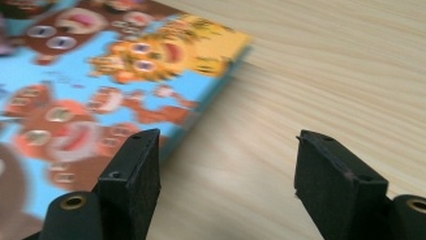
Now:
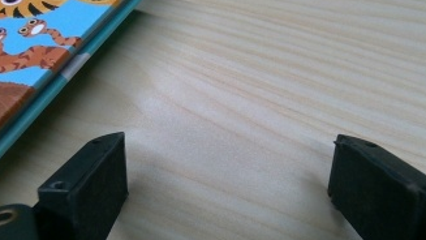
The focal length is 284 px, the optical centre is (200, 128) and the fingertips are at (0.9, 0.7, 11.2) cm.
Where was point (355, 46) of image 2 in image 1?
[401, 120]
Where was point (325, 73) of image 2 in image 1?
[375, 141]
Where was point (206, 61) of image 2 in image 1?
[278, 122]
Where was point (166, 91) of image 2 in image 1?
[246, 144]
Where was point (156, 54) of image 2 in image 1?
[239, 111]
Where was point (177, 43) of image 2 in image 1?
[255, 104]
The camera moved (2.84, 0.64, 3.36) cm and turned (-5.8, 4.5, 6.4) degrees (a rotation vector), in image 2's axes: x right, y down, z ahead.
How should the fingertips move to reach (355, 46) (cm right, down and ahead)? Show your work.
Match in image 1: (401, 120)
Lens distortion: small
Without the rotation = (401, 120) rotated by (5.8, -4.5, -6.4) degrees = (368, 72)
Parallax in y = 72 - 46 = 26 px
Pixels from centre = 72 - 128 = -56 px
Depth = (focal length * move down - pixels from centre * move ahead) / parallax = (284 * 0.64 - (-56) * 3.36) / 26 = (181.76 - (-188.16)) / 26 = 369.92 / 26 = 14.2 cm
Right of the camera = (x - centre x) * depth / focal length = (355 - 200) * 14.2 / 284 = 7.8 cm
Down from the camera = (y - centre y) * depth / focal length = (46 - 128) * 14.2 / 284 = -4.1 cm
Offset = (right, down, depth) - fingertips = (7.8, -4.1, 14.2) - (0.9, 0.7, 11.2) = (6.9, -4.8, 3.0) cm
Between the fingers? no
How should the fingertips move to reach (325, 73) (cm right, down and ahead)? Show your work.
Match in image 1: (375, 141)
Lens distortion: small
Without the rotation = (375, 141) rotated by (5.8, -4.5, -6.4) degrees = (345, 95)
Parallax in y = 95 - 73 = 22 px
Pixels from centre = 95 - 128 = -33 px
Depth = (focal length * move down - pixels from centre * move ahead) / parallax = (284 * 0.64 - (-33) * 3.36) / 22 = (181.76 - (-110.88)) / 22 = 292.64 / 22 = 13.3 cm
Right of the camera = (x - centre x) * depth / focal length = (325 - 200) * 13.3 / 284 = 5.9 cm
Down from the camera = (y - centre y) * depth / focal length = (73 - 128) * 13.3 / 284 = -2.6 cm
Offset = (right, down, depth) - fingertips = (5.9, -2.6, 13.3) - (0.9, 0.7, 11.2) = (5.0, -3.3, 2.1) cm
Between the fingers? no
